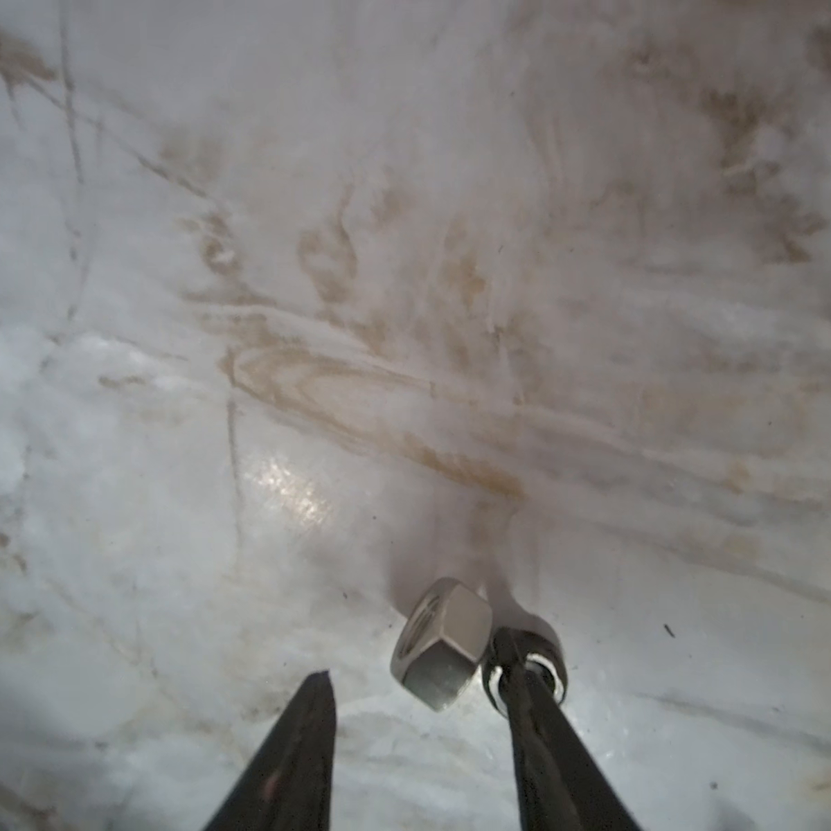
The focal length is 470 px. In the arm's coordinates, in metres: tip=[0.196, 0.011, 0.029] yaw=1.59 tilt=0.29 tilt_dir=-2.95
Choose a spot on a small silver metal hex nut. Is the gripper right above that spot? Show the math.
Small silver metal hex nut: at (442, 645)
Where the gripper would land: (423, 690)
Offset right in the image ≈ 0.004 m
Offset up in the image ≈ 0.011 m
Image right, in the arm's axes = (cos(yaw), sin(yaw)) = (cos(1.59), sin(1.59)) = (-0.019, 1.000)
Image up, in the arm's axes = (-sin(yaw), cos(yaw)) = (-1.000, -0.019)
Move = offset right × image right + offset up × image up = 0.004 × (-0.019, 1.000) + 0.011 × (-1.000, -0.019) = (-0.011, 0.004) m
Goal = tip + move = (0.196, 0.011) + (-0.011, 0.004) = (0.185, 0.015) m
Length of the move = √((-0.011)² + 0.004²) = 0.012 m
Lined up (within 0.02 m)? 0.012 < 0.02, so yes
